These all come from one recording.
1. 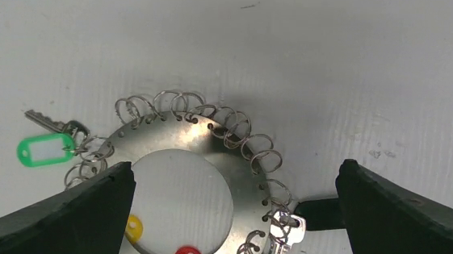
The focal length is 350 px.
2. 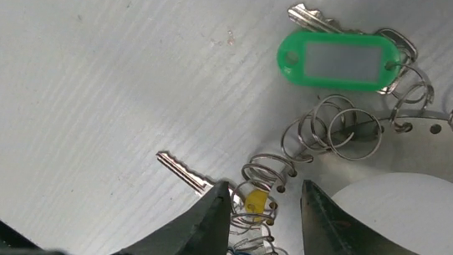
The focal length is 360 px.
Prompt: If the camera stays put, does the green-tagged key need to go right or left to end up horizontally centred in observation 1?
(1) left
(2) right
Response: 2

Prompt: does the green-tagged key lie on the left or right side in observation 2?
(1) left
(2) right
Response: 2

